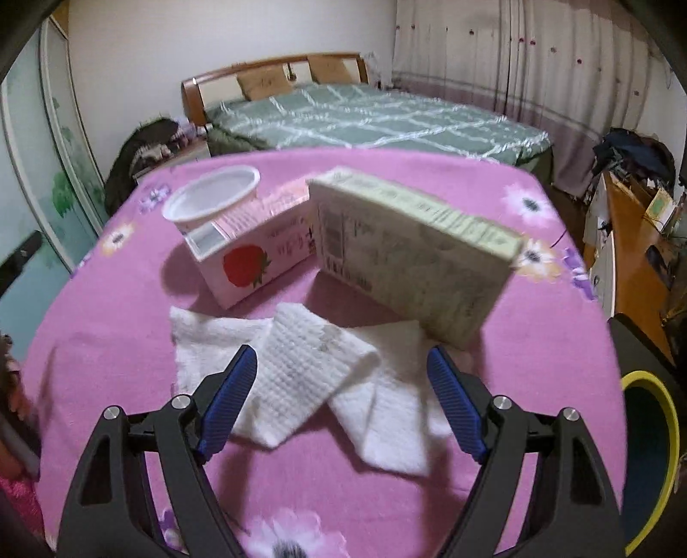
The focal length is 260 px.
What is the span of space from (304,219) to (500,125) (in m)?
1.715

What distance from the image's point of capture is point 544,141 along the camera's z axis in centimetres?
113.1

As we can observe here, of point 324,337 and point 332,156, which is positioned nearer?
point 324,337

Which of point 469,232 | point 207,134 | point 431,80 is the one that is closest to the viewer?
point 469,232

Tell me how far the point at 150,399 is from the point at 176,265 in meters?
0.132

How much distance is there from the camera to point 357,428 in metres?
0.107

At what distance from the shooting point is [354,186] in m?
0.139

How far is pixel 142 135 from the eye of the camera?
3.972 feet

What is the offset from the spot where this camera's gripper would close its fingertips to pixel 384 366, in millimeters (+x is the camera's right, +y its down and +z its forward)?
(22, 7, 0)

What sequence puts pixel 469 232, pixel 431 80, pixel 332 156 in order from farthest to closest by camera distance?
pixel 431 80 → pixel 332 156 → pixel 469 232

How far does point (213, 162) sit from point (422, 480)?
1.474 ft

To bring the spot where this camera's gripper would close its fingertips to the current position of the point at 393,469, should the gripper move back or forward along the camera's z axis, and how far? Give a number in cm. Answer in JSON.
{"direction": "back", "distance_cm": 2.8}

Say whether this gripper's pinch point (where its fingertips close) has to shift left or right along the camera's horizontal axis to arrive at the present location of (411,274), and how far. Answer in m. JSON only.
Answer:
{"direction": "right", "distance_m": 0.037}

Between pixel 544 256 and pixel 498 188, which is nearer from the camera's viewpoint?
pixel 544 256

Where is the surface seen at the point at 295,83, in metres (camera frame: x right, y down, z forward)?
(-0.411, -1.806, 1.886)

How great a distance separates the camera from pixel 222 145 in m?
1.411

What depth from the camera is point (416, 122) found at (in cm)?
114.9

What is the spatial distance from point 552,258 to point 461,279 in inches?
6.21

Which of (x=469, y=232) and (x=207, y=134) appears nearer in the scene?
(x=469, y=232)

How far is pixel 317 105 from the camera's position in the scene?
1.616 meters

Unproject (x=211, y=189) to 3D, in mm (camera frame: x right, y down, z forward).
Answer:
(-132, -94, 236)

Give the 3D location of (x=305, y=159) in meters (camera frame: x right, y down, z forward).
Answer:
(-0.046, -0.156, 0.312)

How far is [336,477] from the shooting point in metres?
0.102

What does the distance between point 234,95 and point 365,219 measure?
2.325m

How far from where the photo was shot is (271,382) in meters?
0.129

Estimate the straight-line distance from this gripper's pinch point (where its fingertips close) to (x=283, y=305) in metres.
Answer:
0.048

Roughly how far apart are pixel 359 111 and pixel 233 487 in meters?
1.740
